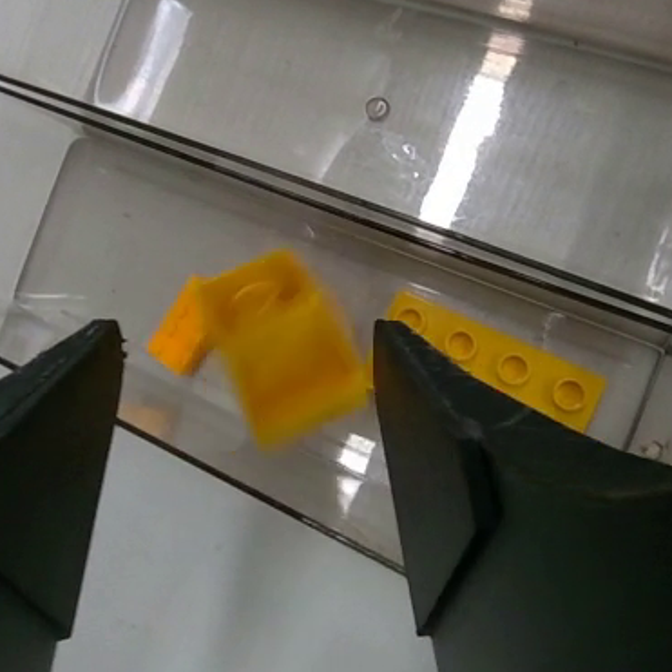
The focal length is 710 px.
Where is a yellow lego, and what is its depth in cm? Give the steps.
Position in the image: (278, 334)
Edges: (247, 265), (318, 424)
Size in pixels = sqrt((318 - 247)^2 + (424 - 265)^2) = 174 px
Real size: about 5.1 cm
Depth = focal length * real size / size in pixels = 710 * 5.1 / 174 = 20.8 cm
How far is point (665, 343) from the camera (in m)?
0.206
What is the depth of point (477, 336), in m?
0.207
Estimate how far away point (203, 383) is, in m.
0.253
